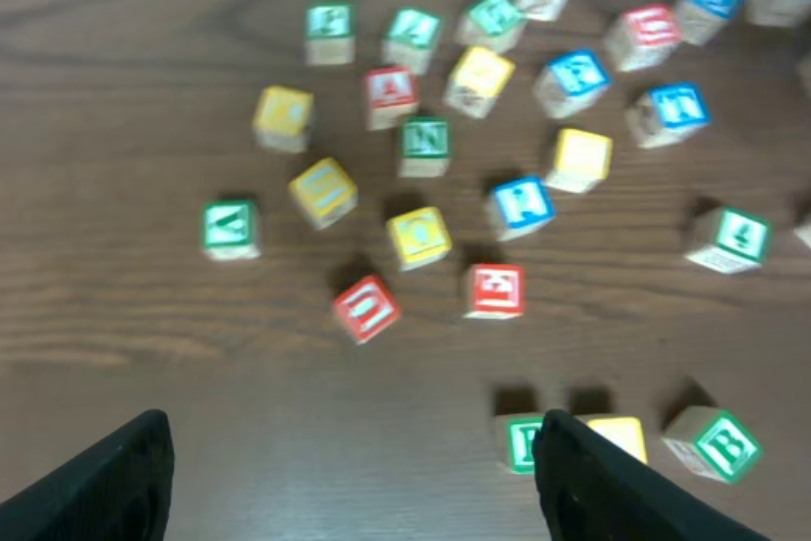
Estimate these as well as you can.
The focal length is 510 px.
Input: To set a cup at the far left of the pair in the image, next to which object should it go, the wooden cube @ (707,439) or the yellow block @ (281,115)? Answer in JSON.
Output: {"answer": "the yellow block"}
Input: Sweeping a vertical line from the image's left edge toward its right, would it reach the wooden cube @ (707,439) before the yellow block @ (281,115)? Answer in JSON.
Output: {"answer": "no"}
